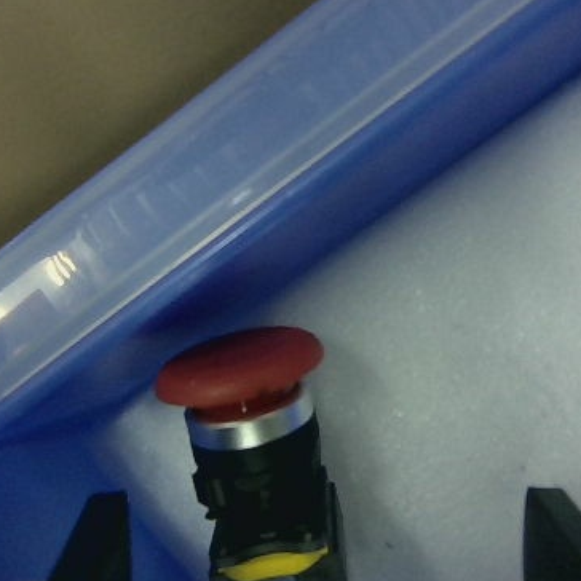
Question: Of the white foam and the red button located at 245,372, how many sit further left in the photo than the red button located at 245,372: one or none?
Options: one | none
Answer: none

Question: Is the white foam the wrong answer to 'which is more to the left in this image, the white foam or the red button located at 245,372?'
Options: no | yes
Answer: yes

